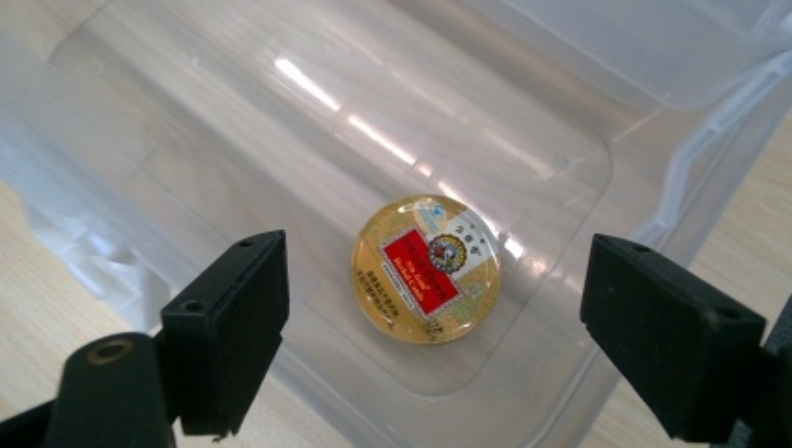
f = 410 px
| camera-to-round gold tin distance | 188 mm |
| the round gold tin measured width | 68 mm |
